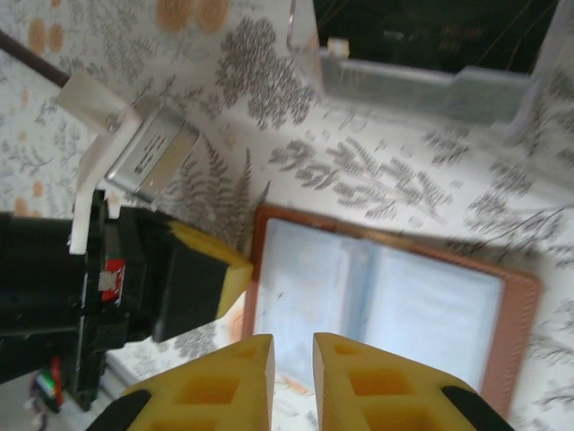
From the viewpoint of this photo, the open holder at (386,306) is 188mm away.
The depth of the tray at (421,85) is 144mm.
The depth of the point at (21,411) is 461mm.
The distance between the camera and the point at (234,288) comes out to 208mm.
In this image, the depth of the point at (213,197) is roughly 256mm.
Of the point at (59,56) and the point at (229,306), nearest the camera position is the point at (229,306).
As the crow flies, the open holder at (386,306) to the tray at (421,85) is 112mm.
